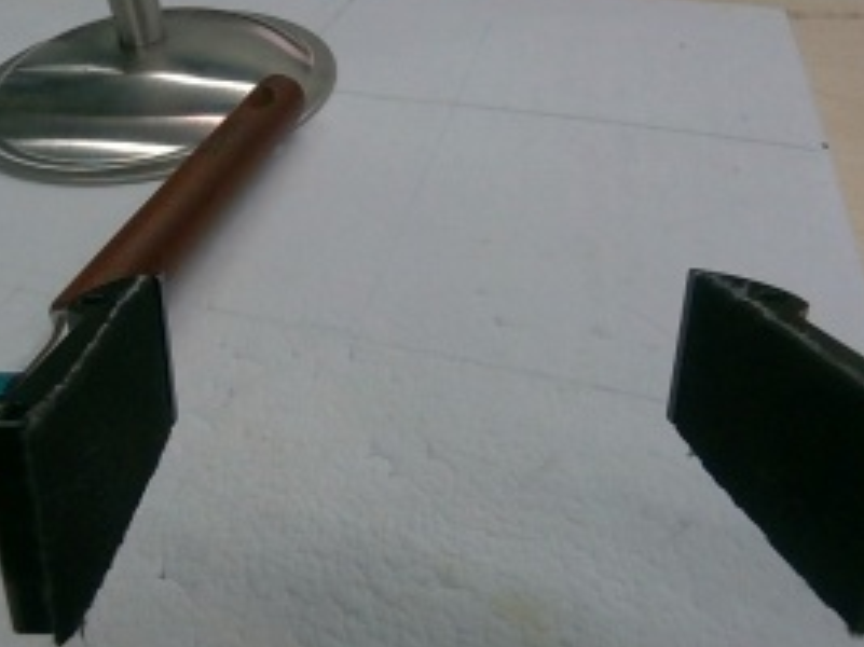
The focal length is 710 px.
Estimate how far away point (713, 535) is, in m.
0.13
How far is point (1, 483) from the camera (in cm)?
6.5
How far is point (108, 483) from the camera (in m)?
0.08
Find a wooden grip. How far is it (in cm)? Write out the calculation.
Location: (156, 237)
Opposite edges: (164, 186), (207, 226)
Apparent size = sqrt((207 - 164)^2 + (226 - 186)^2) = 59 px
True size ≈ 1.6 cm
Depth = focal length * true size / apparent size = 710 * 1.6 / 59 = 19.3 cm
